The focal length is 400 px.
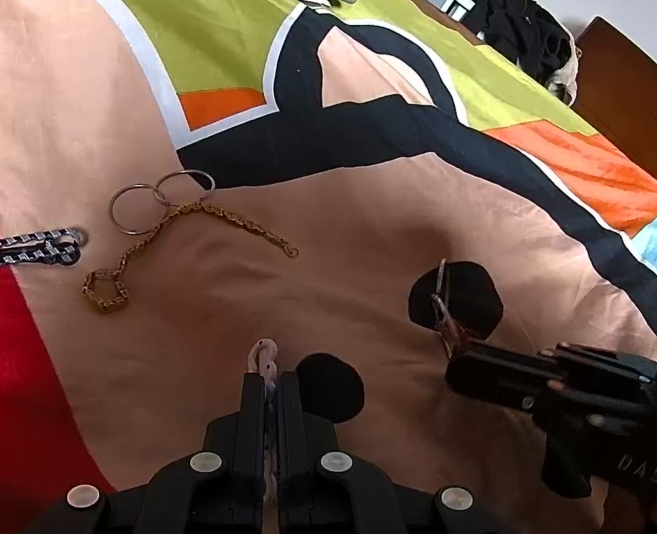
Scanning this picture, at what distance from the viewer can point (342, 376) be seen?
0.140 m

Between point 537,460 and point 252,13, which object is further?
point 252,13

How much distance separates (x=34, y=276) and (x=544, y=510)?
27.3 centimetres

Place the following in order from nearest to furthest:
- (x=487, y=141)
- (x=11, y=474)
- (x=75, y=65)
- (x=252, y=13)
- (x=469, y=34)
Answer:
1. (x=11, y=474)
2. (x=75, y=65)
3. (x=252, y=13)
4. (x=487, y=141)
5. (x=469, y=34)

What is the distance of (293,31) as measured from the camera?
24.3 cm

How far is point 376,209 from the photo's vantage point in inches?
9.87

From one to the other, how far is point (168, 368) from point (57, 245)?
7.6cm

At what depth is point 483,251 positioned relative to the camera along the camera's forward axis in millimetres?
286

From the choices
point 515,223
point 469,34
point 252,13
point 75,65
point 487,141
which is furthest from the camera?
point 469,34

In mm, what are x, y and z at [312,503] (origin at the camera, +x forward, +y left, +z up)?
(68, 2, -47)

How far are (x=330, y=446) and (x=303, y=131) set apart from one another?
190 millimetres

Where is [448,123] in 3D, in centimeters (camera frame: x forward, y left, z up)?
(33.7, -11.5, 13.2)

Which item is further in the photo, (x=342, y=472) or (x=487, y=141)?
(x=487, y=141)

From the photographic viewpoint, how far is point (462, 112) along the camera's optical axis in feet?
1.265

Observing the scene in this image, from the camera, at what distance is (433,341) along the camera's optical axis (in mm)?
204

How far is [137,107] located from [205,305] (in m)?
0.117

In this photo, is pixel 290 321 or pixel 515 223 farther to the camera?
pixel 515 223

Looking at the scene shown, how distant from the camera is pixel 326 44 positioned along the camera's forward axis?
0.265 m

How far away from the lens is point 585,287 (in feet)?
1.017

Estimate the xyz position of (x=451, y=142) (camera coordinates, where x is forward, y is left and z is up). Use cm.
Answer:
(32.9, -11.3, 11.1)

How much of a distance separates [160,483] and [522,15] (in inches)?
45.14

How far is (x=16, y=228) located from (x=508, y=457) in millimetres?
255

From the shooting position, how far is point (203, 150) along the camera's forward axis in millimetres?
199
